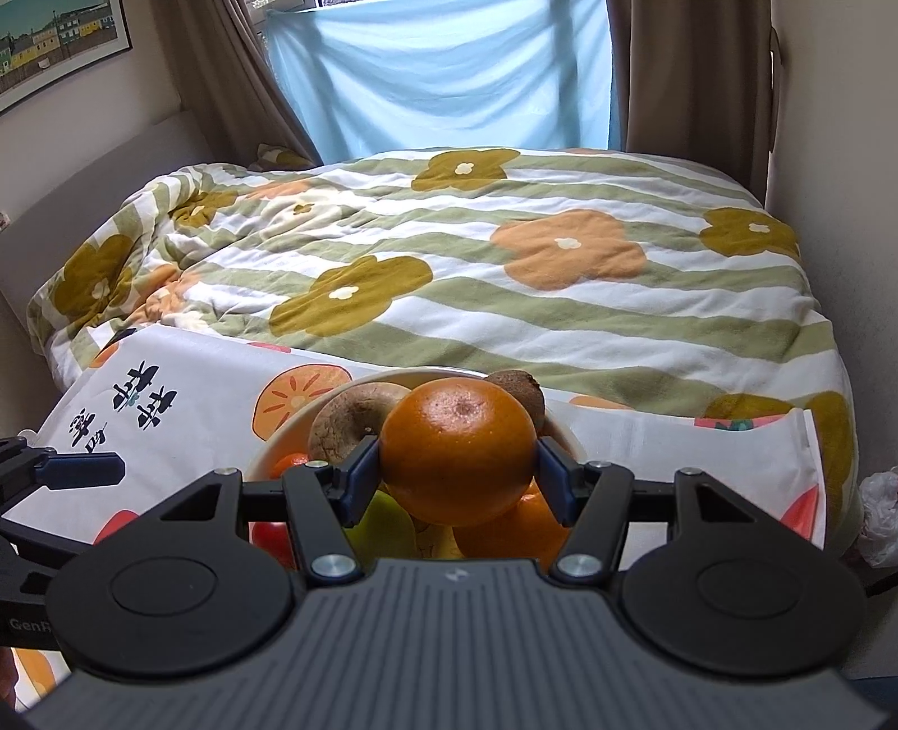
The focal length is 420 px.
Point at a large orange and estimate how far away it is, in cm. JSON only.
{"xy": [456, 442], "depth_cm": 11.9}
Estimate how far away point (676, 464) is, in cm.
21.8
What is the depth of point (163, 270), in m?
0.92
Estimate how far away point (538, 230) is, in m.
0.77
